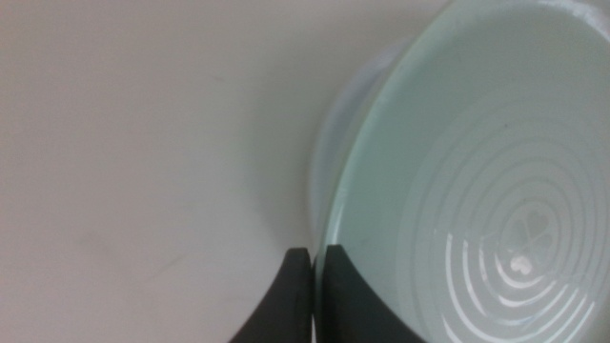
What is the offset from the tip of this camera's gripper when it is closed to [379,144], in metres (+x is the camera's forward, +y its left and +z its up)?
(0.004, -0.018, 0.039)

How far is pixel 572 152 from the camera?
14.6 centimetres

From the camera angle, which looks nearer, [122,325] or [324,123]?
[122,325]

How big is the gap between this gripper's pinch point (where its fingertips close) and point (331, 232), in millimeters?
15

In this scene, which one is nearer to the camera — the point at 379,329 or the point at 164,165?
the point at 379,329

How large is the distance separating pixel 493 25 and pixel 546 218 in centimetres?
6.8

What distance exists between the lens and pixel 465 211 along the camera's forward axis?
0.450 ft

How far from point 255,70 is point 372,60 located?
7.9 cm

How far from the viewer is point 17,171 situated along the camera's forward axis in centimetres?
21.0

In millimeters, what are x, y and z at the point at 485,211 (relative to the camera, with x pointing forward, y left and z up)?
(140, -58, -13)

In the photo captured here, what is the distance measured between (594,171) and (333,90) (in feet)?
0.509

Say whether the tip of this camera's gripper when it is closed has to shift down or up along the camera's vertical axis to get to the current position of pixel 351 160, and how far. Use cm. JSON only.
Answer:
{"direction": "up", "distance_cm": 3.4}

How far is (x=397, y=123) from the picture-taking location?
0.408ft

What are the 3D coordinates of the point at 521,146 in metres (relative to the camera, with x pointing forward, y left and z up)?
(0.140, -0.070, 0.008)

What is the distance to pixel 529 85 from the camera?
136 millimetres

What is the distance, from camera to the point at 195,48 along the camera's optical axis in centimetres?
24.1

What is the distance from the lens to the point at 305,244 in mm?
261

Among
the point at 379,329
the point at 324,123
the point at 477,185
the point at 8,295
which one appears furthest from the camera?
the point at 324,123

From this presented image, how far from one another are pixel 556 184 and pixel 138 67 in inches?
7.92

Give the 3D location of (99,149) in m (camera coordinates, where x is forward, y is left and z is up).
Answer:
(0.223, 0.105, 0.012)

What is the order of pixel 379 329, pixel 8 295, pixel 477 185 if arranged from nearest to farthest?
pixel 379 329 → pixel 477 185 → pixel 8 295

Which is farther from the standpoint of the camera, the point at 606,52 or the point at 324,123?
the point at 324,123

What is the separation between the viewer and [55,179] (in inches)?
8.50

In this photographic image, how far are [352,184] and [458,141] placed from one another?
37mm

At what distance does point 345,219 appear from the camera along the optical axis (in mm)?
124

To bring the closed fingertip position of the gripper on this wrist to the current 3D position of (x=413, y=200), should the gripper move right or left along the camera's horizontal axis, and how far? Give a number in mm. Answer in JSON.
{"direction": "right", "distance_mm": 29}

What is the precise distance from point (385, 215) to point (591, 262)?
0.087m
